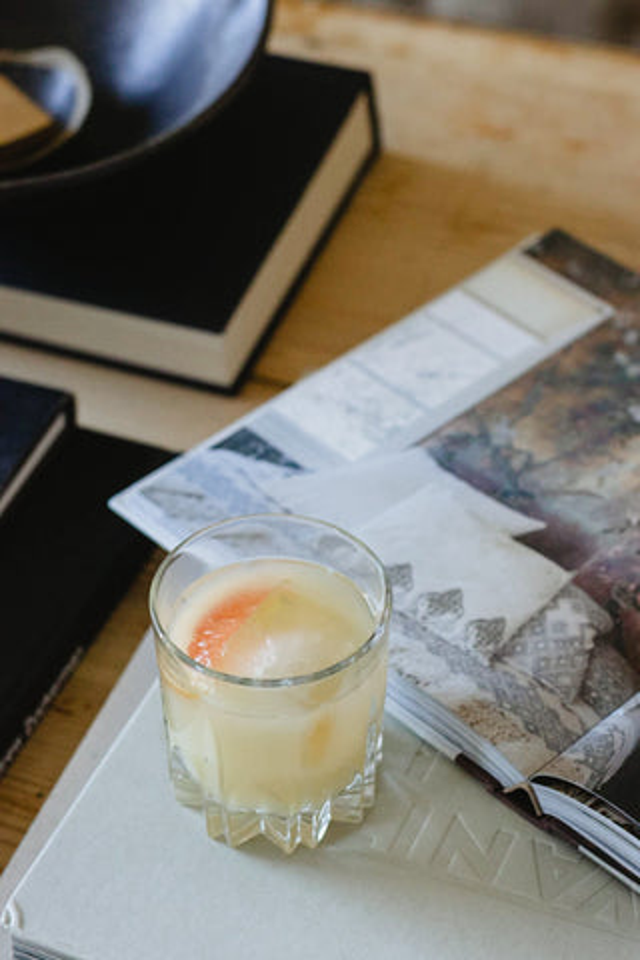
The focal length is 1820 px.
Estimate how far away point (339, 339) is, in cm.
88.8
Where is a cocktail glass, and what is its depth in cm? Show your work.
Pixel: (275, 719)
Edges: (267, 515), (279, 847)
Apparent size = sqrt((279 - 267)**2 + (847 - 515)**2) = 332 px
Actual size ~ 11.3 cm
Distance from the camera = focal length * actual size / apparent size = 1820 * 11.3 / 332 = 61.9 cm
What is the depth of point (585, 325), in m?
0.85
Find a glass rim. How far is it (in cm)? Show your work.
Pixel: (275, 679)
Edges: (149, 607), (389, 611)
Apparent size = sqrt((389 - 149)**2 + (611 - 607)**2) = 240 px
Actual size ~ 7.8 cm
Distance from the camera = focal length * actual size / apparent size = 1820 * 7.8 / 240 = 59.1 cm
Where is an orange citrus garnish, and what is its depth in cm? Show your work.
Pixel: (223, 625)
Edges: (193, 659), (263, 589)
Apparent size = sqrt((263 - 193)**2 + (659 - 589)**2) = 99 px
Actual size ~ 3.4 cm
Distance from the camera = focal length * actual size / apparent size = 1820 * 3.4 / 99 = 62.5 cm
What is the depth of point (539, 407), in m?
0.80
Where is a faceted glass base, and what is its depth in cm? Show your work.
Pixel: (279, 823)
Edges: (181, 803), (375, 799)
Apparent size = sqrt((375 - 181)**2 + (803 - 799)**2) = 194 px
Actual size ~ 6.8 cm
Distance from the camera = focal length * actual size / apparent size = 1820 * 6.8 / 194 = 63.8 cm
